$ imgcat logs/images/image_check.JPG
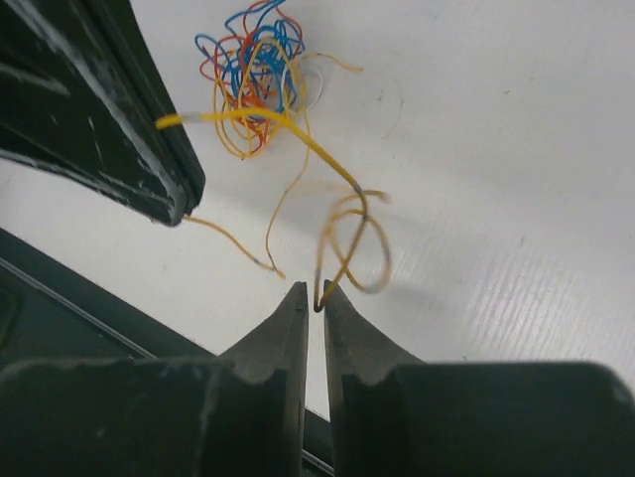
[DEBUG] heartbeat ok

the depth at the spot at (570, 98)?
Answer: About 0.248 m.
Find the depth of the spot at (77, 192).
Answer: About 0.372 m.
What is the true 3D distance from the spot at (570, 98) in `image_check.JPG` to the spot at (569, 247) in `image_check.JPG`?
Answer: About 0.097 m.
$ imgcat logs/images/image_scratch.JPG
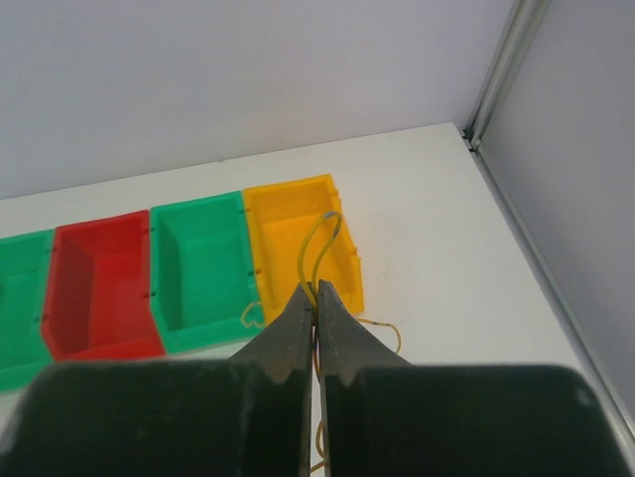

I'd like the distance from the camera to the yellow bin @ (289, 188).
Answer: About 0.512 m.
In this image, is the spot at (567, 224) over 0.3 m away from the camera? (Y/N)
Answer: Y.
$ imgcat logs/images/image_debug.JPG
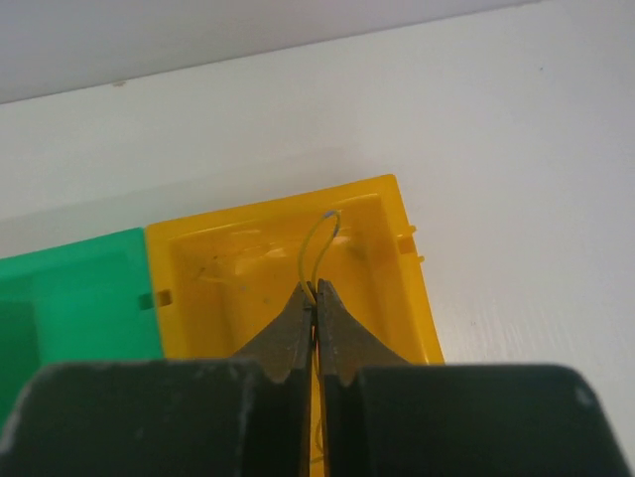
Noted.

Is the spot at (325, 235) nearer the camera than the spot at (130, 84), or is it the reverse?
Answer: The spot at (325, 235).
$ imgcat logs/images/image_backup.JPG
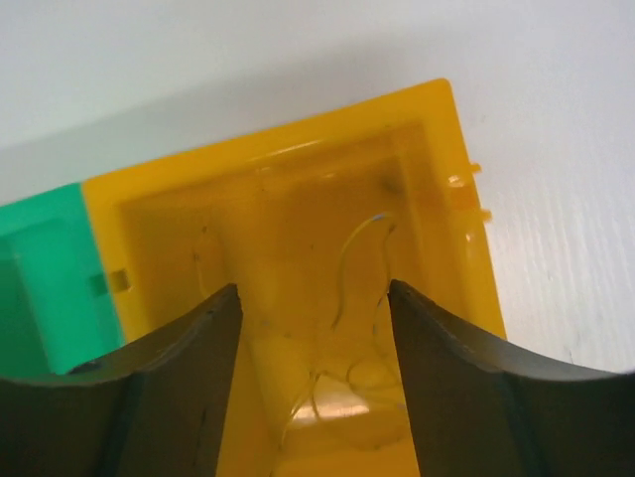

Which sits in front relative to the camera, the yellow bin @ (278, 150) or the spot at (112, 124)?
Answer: The yellow bin @ (278, 150).
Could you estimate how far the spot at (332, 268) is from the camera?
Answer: About 0.196 m.
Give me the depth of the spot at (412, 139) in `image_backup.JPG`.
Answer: About 0.126 m.
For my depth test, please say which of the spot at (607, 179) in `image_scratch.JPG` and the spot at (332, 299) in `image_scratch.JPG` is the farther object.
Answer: The spot at (607, 179) in `image_scratch.JPG`.
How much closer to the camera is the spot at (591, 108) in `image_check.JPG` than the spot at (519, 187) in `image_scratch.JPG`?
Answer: 0.355 m.
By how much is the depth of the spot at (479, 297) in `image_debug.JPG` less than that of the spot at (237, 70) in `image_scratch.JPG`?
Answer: 0.264 m.
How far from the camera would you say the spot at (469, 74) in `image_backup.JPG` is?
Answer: About 0.186 m.
